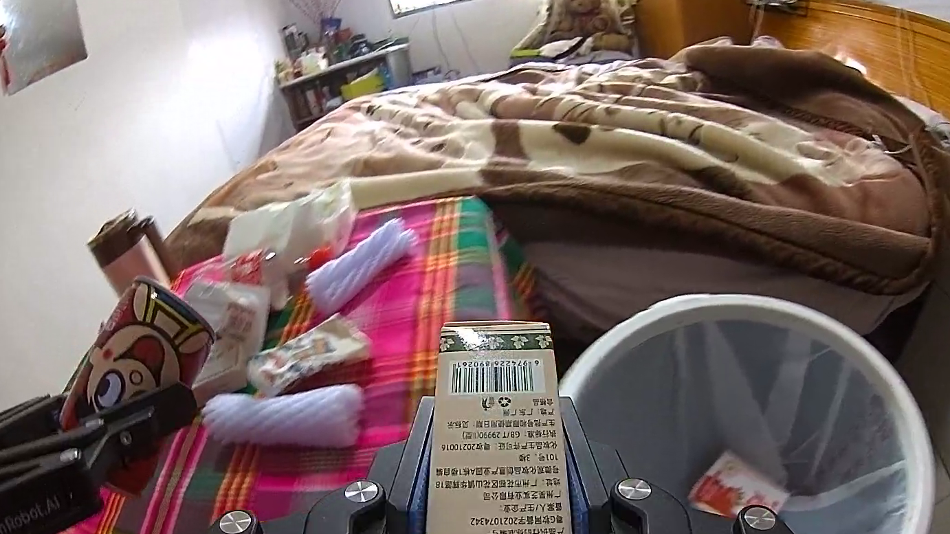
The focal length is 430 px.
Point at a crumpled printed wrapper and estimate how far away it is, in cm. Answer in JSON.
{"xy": [308, 358], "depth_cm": 25.7}
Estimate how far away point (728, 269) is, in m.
0.483
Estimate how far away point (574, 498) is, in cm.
8.0
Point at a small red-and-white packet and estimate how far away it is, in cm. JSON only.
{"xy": [737, 486], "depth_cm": 26.6}
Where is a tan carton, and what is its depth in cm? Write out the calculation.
Pixel: (498, 455)
Endpoints: (429, 459), (565, 459)
Apparent span = 565 - 429 = 136 px
Physical span: about 2.9 cm
Distance = focal length * physical span / apparent span = 430 * 2.9 / 136 = 9.2 cm
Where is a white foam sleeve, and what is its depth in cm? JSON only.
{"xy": [287, 414], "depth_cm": 22.2}
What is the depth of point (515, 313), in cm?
34.5
